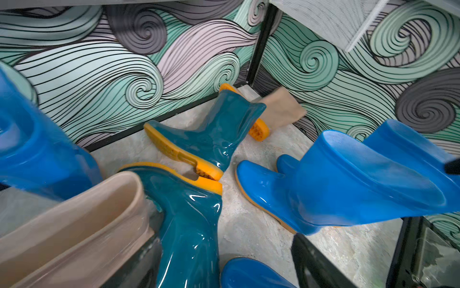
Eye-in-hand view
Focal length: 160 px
Query: how far sideways is the dark teal glossy boot seen at column 189, row 200 from the tool tip
Result: About 0.081 m to the left, I think.
Query: In the direction the gripper is pointing, how far off is the dark teal glossy boot seen at column 189, row 200?
Result: Looks like 0.200 m.
